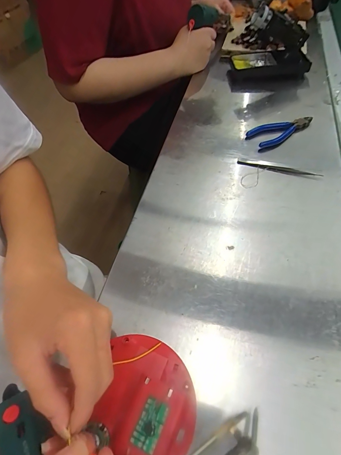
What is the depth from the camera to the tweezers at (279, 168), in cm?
41.7
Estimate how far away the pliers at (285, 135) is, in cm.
46.8
